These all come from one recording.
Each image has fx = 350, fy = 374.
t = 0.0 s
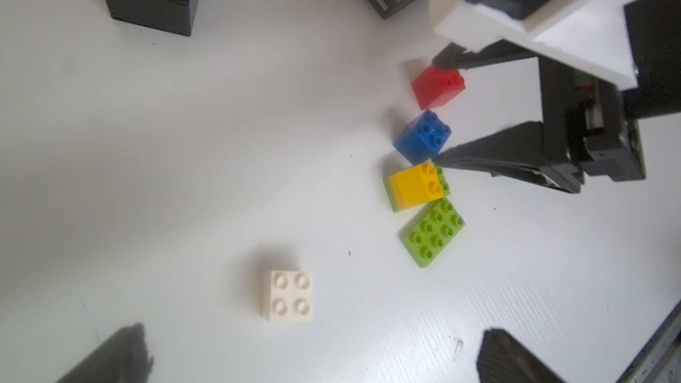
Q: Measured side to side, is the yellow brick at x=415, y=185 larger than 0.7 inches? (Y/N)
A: Y
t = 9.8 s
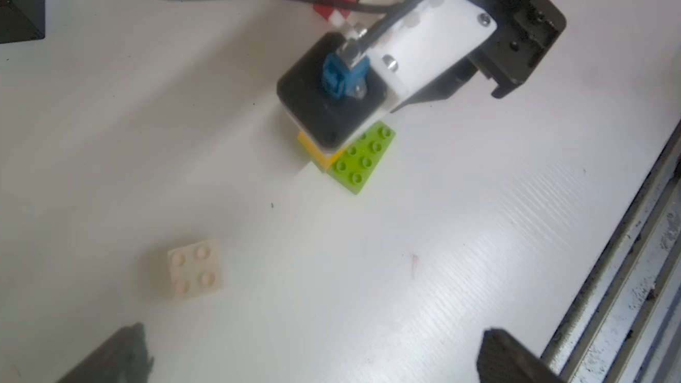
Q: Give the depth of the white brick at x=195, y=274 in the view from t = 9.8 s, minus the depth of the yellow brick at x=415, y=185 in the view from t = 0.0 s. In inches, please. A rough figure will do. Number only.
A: -3
